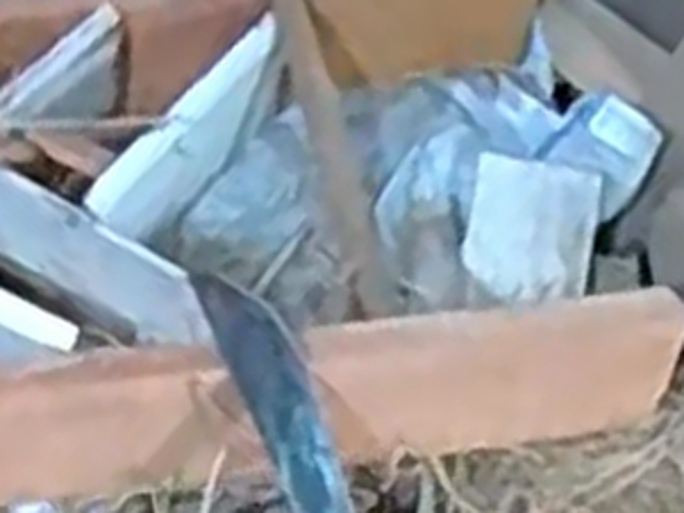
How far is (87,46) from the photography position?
1.230m

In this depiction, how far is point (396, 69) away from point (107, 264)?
36.6 cm

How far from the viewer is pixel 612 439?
44.07 inches

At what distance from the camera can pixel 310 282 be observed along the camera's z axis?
1199 millimetres

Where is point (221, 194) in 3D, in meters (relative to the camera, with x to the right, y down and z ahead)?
(-0.088, -0.046, 1.253)

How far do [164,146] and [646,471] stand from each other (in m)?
0.377

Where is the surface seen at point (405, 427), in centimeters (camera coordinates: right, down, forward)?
(4.0, 10.8, 108.0)

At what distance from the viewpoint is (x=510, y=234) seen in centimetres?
121.9

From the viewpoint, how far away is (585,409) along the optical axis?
1.110 m

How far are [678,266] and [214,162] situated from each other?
0.340 metres

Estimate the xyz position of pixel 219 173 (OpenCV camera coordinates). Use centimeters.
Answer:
(-9.1, -6.1, 126.5)

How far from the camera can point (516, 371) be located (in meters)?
1.091

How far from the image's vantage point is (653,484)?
110.3cm

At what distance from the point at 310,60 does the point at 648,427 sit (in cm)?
37.2

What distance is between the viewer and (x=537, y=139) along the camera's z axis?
1.280m

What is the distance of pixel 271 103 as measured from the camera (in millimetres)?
1280

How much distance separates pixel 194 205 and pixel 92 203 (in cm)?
15.5
